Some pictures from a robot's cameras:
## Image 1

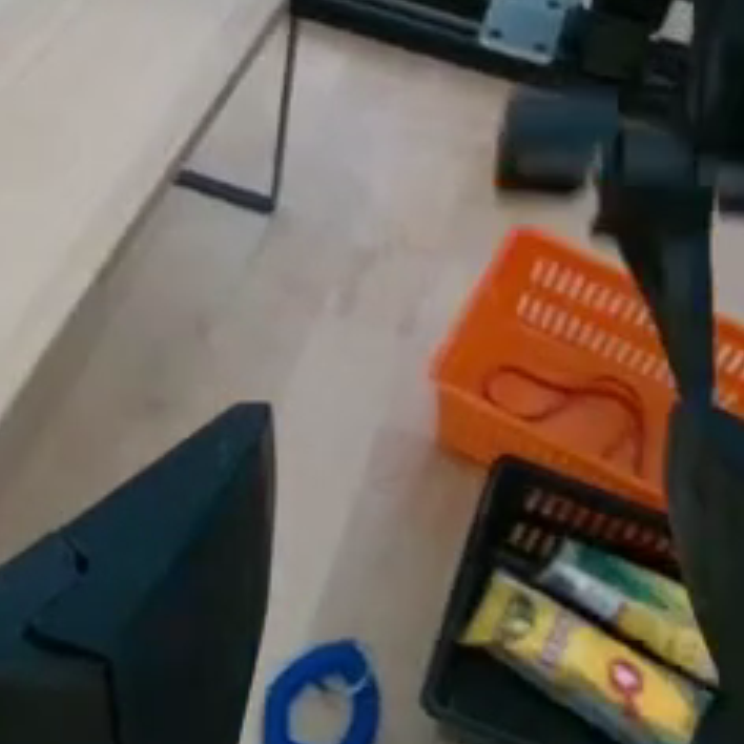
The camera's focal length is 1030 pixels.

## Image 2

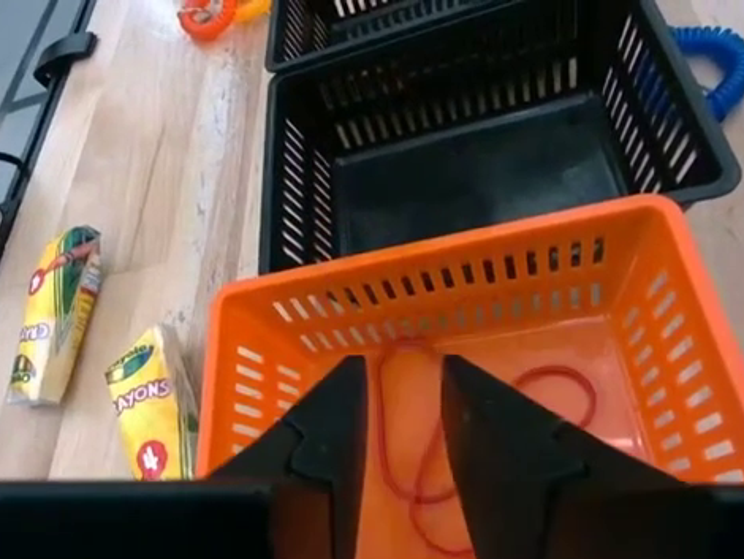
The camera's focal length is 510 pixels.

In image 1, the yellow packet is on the right.
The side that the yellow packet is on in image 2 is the left.
